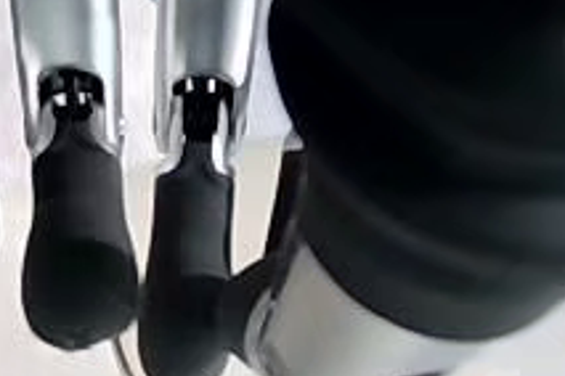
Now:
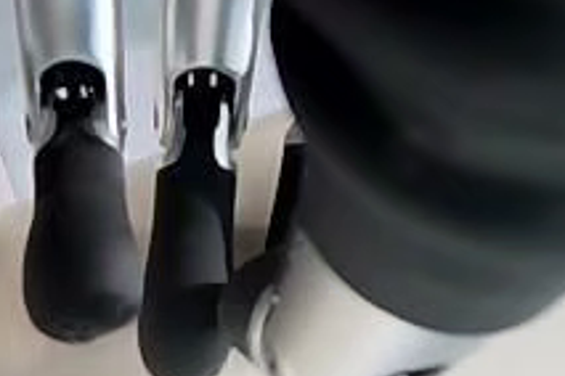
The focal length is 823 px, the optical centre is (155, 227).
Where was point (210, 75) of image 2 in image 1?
on the gripper
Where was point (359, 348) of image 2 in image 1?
on the gripper
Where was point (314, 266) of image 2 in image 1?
on the gripper
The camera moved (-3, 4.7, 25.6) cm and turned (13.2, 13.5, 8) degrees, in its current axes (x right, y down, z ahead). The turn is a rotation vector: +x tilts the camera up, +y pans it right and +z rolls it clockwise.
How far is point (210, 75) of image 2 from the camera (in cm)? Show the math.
In image 1: it moves with the camera, so can't triangulate
Depth ≈ 14.3 cm
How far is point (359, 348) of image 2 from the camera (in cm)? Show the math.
In image 1: it moves with the camera, so can't triangulate
Depth ≈ 9.7 cm
